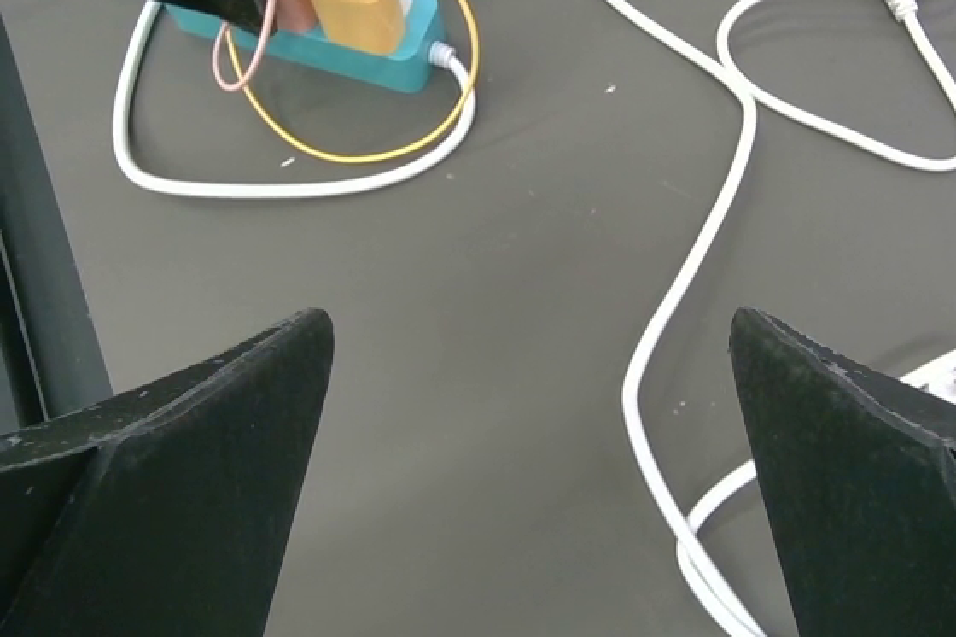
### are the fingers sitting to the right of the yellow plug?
yes

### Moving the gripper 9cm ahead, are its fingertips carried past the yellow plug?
no

